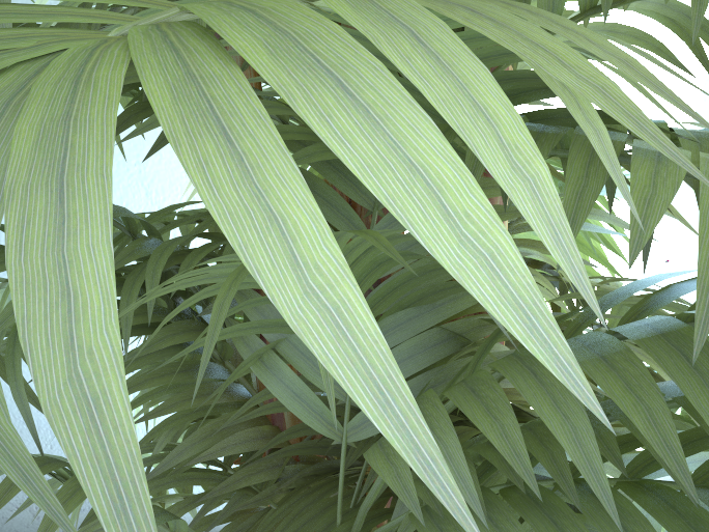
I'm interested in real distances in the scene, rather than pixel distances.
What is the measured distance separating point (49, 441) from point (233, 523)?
169cm

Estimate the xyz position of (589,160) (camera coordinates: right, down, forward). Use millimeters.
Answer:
(76, -34, 297)

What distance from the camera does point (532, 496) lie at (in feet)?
1.13

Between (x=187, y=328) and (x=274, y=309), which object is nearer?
(x=274, y=309)

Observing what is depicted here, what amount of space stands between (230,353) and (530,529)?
22cm

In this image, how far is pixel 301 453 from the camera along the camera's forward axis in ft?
1.77

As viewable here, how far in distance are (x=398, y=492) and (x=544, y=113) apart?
0.17 meters

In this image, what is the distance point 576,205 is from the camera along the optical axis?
0.28 meters

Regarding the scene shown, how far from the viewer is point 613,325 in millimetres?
669

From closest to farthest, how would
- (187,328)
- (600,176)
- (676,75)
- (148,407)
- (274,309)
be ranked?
(676,75)
(600,176)
(274,309)
(187,328)
(148,407)

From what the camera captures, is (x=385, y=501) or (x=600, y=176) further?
(x=385, y=501)

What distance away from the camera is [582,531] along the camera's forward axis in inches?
12.5

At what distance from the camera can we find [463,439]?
45 centimetres

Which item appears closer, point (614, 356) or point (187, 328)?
point (614, 356)

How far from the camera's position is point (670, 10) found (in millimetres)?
461

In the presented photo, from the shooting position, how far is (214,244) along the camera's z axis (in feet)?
1.55

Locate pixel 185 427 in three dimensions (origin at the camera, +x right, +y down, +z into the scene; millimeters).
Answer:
(-118, 112, 643)

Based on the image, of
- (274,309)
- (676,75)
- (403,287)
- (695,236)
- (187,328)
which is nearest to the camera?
(676,75)

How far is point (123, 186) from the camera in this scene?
1660 millimetres

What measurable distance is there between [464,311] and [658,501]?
188 mm

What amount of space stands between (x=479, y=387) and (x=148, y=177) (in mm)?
1405

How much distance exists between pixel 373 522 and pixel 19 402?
18 centimetres

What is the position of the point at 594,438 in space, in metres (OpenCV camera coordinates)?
(0.07, 0.05, 0.28)
